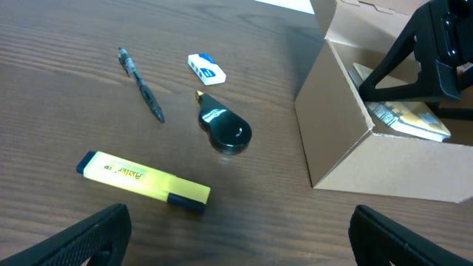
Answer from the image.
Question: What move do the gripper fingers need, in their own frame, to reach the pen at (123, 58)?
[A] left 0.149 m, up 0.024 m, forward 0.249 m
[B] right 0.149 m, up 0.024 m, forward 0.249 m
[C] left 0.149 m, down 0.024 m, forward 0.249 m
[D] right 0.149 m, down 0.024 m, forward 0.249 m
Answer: [A]

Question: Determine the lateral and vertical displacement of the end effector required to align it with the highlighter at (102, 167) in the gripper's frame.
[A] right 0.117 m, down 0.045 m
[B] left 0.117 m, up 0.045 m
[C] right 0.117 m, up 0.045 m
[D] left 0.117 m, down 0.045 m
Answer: [D]

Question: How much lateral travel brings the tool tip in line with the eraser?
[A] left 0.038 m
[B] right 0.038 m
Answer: [A]

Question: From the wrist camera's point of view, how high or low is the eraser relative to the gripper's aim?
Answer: Up 0.005 m.

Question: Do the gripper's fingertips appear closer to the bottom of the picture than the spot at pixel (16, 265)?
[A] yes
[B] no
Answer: [B]

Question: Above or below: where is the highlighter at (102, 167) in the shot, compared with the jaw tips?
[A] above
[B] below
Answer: [A]

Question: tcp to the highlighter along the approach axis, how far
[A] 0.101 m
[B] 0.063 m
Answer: [A]

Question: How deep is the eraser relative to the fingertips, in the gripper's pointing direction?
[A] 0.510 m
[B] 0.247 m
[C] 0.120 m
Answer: [B]

